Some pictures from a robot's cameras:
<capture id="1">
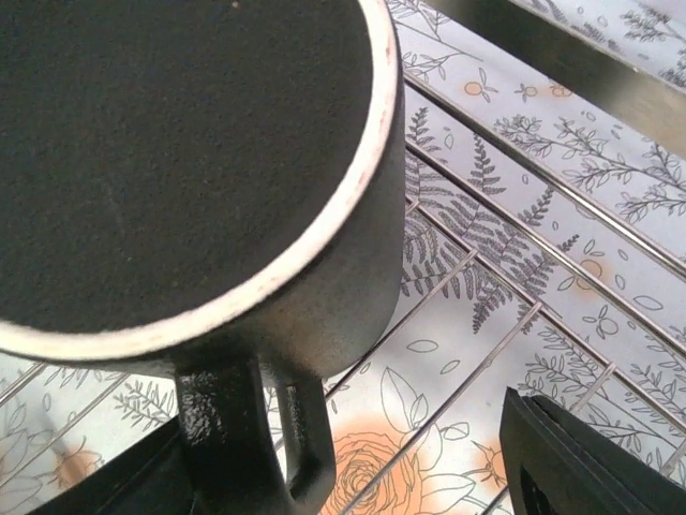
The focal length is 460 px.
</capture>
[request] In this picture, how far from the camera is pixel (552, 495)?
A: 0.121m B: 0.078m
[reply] B
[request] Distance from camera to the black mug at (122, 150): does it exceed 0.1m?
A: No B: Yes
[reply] A
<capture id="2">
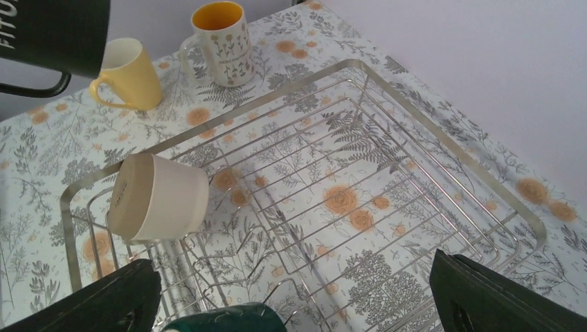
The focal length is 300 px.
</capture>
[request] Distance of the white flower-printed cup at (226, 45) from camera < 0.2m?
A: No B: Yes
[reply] A
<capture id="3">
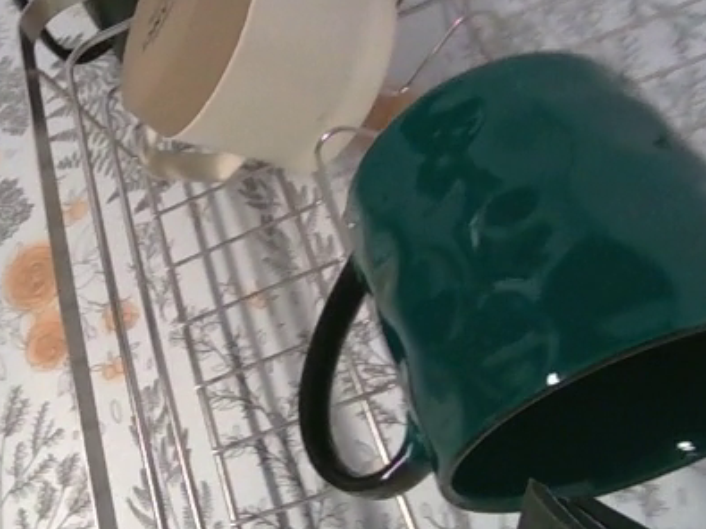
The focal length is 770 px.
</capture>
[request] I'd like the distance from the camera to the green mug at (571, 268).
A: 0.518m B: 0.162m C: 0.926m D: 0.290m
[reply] B
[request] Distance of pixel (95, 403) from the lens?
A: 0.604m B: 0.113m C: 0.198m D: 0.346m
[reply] D
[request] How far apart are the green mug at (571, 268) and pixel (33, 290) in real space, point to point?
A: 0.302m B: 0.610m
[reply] A
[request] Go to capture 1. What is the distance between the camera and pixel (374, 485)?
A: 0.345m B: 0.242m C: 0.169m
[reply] C
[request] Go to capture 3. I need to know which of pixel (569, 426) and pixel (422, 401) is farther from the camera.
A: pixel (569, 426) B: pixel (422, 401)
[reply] A
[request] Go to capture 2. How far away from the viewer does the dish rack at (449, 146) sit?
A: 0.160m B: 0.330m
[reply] B
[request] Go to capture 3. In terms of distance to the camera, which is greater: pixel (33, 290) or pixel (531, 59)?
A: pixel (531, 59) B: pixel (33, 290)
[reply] B
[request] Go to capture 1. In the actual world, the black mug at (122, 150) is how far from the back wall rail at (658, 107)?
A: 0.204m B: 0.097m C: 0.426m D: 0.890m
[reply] B
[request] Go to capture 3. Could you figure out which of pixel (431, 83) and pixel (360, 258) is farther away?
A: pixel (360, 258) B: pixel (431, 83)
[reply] B
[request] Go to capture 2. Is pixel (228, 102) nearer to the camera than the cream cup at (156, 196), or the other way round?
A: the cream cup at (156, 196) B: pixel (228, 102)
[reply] A
